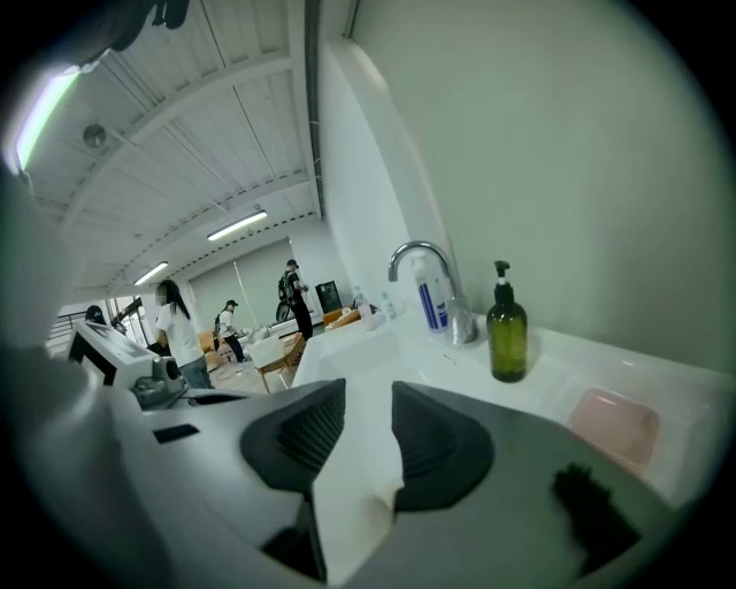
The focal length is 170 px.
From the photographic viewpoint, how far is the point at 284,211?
349.3cm

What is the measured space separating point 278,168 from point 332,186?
1267 mm

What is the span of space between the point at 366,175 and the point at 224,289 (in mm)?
4570

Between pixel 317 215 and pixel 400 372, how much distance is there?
13.351 ft

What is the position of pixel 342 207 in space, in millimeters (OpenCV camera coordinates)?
(-285, -898, 1632)

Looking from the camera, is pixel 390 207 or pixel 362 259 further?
pixel 362 259

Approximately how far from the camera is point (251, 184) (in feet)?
7.055

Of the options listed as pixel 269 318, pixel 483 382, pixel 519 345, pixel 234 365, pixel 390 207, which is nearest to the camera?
pixel 519 345

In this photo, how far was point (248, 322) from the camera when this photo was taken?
3.780 meters

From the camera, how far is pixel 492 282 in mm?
502

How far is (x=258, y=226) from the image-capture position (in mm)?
3513

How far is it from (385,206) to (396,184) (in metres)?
0.123

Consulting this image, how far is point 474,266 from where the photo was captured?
55.9 cm

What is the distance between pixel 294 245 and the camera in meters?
3.862

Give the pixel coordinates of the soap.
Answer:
(616, 423)

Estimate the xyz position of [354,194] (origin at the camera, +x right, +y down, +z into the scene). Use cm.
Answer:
(-10.5, -68.3, 107.0)

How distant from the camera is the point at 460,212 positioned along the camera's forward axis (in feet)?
1.732

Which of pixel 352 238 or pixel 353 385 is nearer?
pixel 353 385
